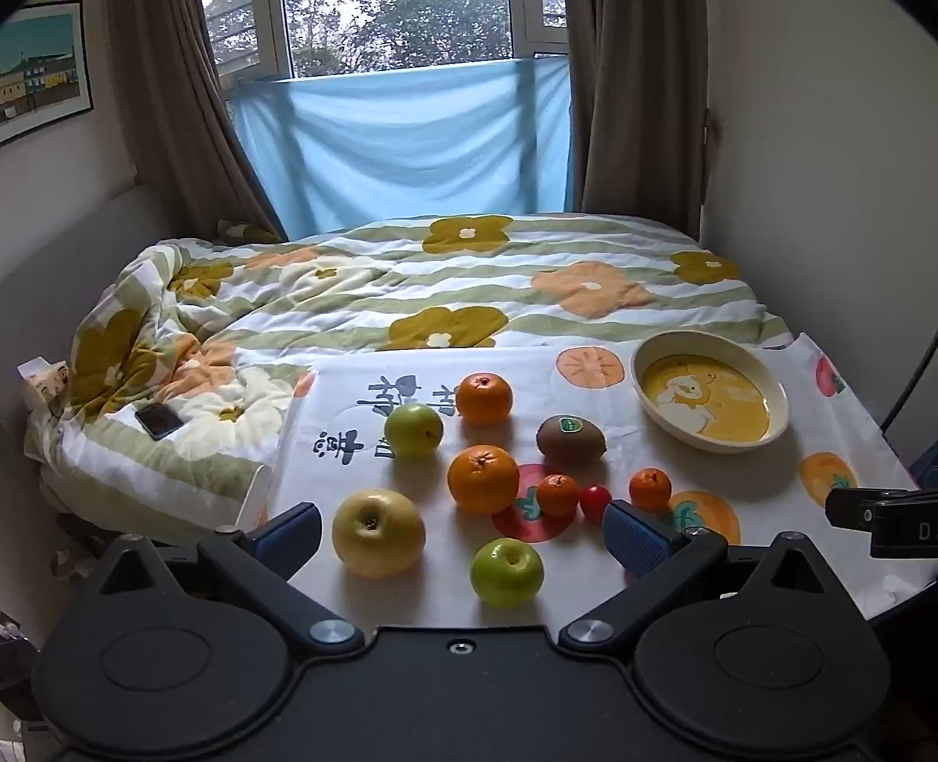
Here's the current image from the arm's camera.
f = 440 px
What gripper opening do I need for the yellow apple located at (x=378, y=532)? 7.0 cm.
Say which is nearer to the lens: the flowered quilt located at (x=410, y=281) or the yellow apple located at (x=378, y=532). The yellow apple.
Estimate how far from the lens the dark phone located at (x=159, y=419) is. 76.5 cm.
